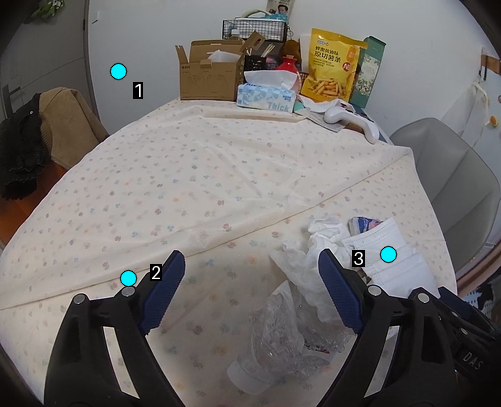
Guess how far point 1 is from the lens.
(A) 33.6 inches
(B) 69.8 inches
A
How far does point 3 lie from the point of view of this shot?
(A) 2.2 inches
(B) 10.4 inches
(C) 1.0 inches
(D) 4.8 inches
D
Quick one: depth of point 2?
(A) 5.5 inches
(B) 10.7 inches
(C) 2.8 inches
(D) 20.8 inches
A
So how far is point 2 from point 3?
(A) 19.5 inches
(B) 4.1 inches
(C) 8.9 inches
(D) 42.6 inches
C
